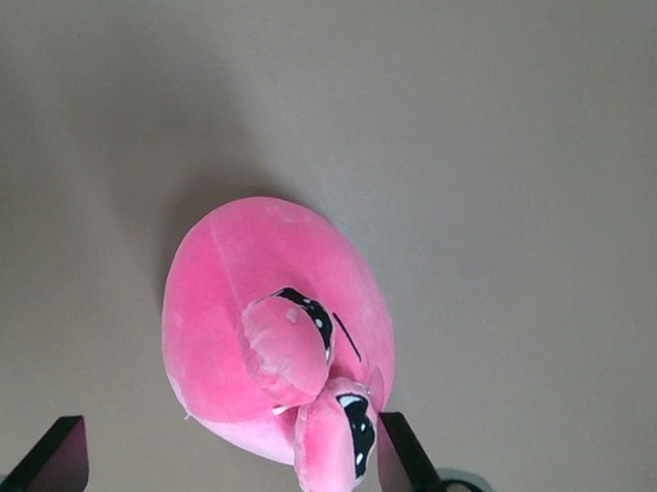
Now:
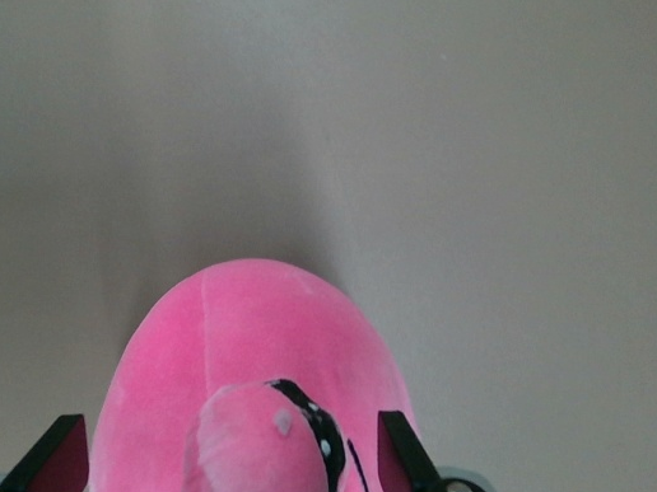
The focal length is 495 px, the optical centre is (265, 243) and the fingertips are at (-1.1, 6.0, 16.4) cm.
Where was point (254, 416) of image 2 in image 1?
[276, 316]
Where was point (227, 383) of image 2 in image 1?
[252, 298]
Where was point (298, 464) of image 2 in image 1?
[305, 336]
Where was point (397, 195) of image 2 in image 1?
[339, 117]
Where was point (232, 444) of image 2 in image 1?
[267, 333]
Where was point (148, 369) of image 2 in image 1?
[192, 298]
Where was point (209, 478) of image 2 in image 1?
[259, 354]
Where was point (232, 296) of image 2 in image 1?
[236, 237]
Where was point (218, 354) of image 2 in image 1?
[238, 279]
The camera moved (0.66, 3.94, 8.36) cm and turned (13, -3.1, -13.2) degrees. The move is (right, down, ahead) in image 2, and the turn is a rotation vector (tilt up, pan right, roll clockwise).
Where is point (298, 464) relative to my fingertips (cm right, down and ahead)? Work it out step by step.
Same point in image 1: (305, 336)
Lens distortion: small
Without the rotation = (305, 336) rotated by (-13, 3.1, 13.2) degrees = (298, 470)
Disparity in y = 470 - 464 = 6 px, too small to triangulate
Estimated depth ~ 17.1 cm
Right of the camera = (x - centre x) * depth / focal length = (298 - 265) * 17.1 / 495 = 1.1 cm
Down from the camera = (y - centre y) * depth / focal length = (464 - 243) * 17.1 / 495 = 7.6 cm
From the fingertips = (right, down, depth) - fingertips = (1.1, 7.6, 17.1) - (-1.1, 6.0, 16.4) = (2.2, 1.6, 0.7) cm
Between the fingers? no
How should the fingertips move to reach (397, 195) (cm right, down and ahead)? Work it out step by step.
Same point in image 1: (339, 117)
Lens distortion: small
Without the rotation = (339, 117) rotated by (-13, 3.1, 13.2) degrees = (378, 253)
Disparity in y = 253 - 195 = 58 px
Pixels from centre = 253 - 243 = 10 px
Depth = (focal length * move down - pixels from centre * move ahead) / disparity = (495 * 3.94 - 10 * 8.36) / 58 = (1950.3 - 83.6) / 58 = 1866.7 / 58 = 32.2 cm
Right of the camera = (x - centre x) * depth / focal length = (397 - 265) * 32.2 / 495 = 8.6 cm
Down from the camera = (y - centre y) * depth / focal length = (195 - 243) * 32.2 / 495 = -3.1 cm
From the fingertips = (right, down, depth) - fingertips = (8.6, -3.1, 32.2) - (-1.1, 6.0, 16.4) = (9.7, -9.1, 15.8) cm
Between the fingers? no
